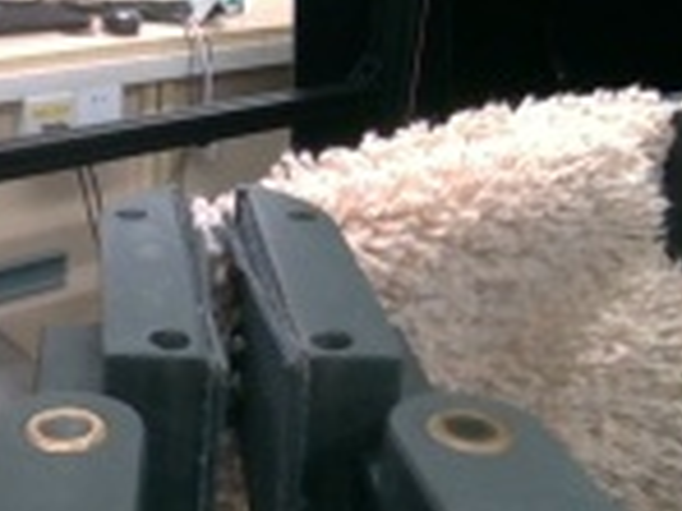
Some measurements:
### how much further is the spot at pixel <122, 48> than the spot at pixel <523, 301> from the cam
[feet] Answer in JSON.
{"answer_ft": 4.2}

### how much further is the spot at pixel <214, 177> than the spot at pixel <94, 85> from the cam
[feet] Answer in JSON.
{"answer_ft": 0.8}

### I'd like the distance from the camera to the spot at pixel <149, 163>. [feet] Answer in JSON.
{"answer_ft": 5.0}

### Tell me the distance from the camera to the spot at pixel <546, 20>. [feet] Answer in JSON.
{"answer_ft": 4.7}

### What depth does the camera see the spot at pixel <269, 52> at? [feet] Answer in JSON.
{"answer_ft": 5.3}

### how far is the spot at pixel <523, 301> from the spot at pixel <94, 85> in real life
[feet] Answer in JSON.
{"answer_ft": 4.3}

